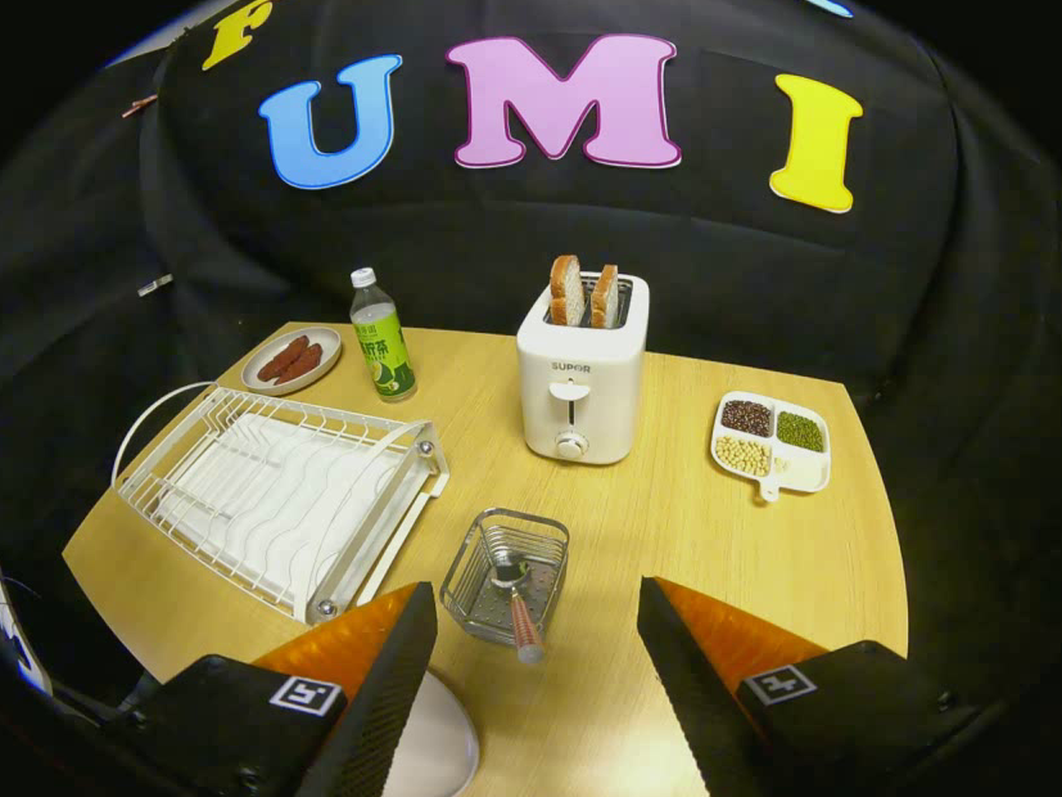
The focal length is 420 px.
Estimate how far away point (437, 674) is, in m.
0.28
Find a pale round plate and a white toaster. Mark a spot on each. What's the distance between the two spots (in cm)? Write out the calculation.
Pale round plate: at (324, 337), depth ≈ 70.2 cm
White toaster: at (581, 363), depth ≈ 36.4 cm
Gap in the image plane ≈ 45.4 cm
Depth gap = 70.2 - 36.4 = 33.8 cm
Total distance = sqrt(gap in the image plane^2 + depth gap^2) = sqrt(45.4^2 + 33.8^2) = 56.6 cm
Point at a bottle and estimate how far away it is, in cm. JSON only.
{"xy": [375, 318], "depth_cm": 47.7}
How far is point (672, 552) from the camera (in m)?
0.36
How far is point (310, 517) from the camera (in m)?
0.40
